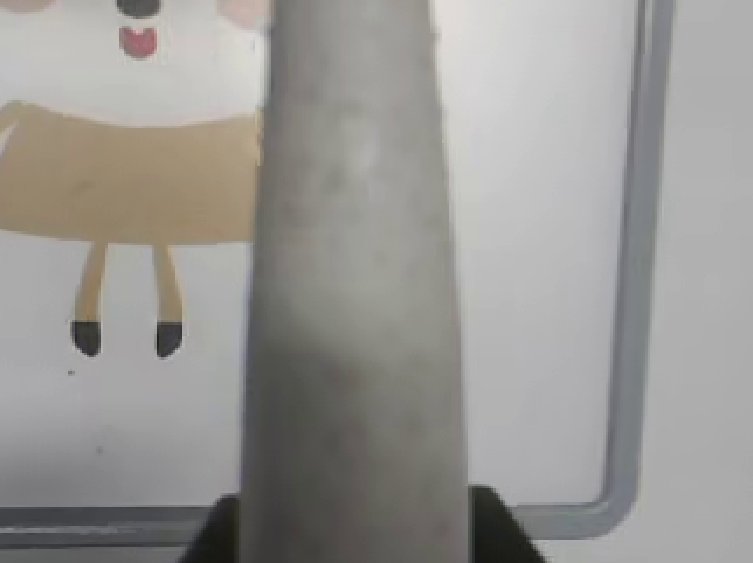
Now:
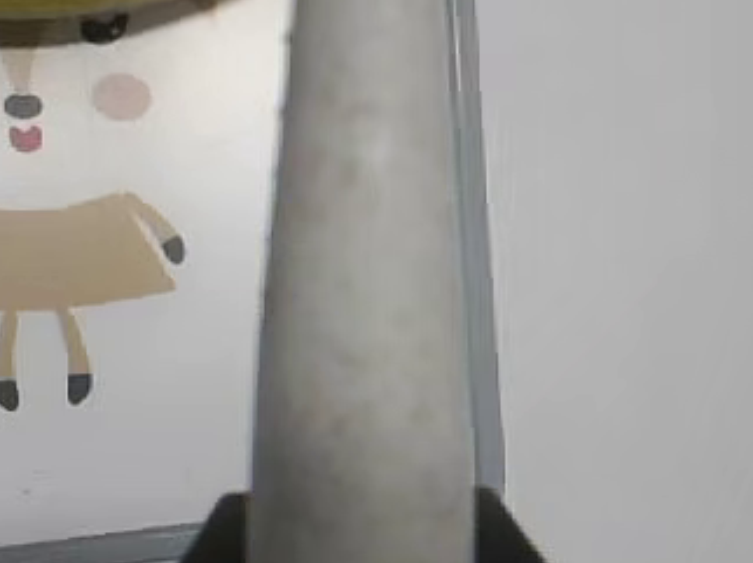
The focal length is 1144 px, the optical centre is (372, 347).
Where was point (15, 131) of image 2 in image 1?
[126, 33]
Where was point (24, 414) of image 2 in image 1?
[104, 362]
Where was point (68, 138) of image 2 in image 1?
[187, 46]
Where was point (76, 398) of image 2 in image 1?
[164, 350]
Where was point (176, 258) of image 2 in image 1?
hidden
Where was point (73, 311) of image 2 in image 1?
[171, 250]
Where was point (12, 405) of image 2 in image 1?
[92, 350]
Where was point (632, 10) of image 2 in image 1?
out of view
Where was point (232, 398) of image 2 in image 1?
hidden
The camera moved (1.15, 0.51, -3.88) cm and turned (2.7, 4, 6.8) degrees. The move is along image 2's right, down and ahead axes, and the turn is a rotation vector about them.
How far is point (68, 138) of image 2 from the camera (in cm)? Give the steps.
In image 1: (187, 46)
Lens distortion: small
With the camera's turn undone = (187, 46) rotated by (-2.7, -4, -6.8) degrees = (75, 128)
Shift in y = 128 - 138 = -10 px
Pixels from centre = 128 - 347 = -219 px
Depth = (focal length · move down - pixels from centre · move ahead) / shift = (1144 · 0.51 - (-219) · (-3.88)) / (-10) = (583.44 - 849.72) / (-10) = -266.28 / (-10) = 26.6 cm
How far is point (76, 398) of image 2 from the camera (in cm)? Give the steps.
In image 1: (164, 350)
Lens distortion: small
With the camera's turn undone = (164, 350) rotated by (-2.7, -4, -6.8) degrees = (85, 434)
Shift in y = 434 - 398 = 36 px
Pixels from centre = 434 - 347 = 87 px
Depth = (focal length · move down - pixels from centre · move ahead) / shift = (1144 · 0.51 - 87 · (-3.88)) / 36 = (583.44 - (-337.56)) / 36 = 921 / 36 = 25.6 cm
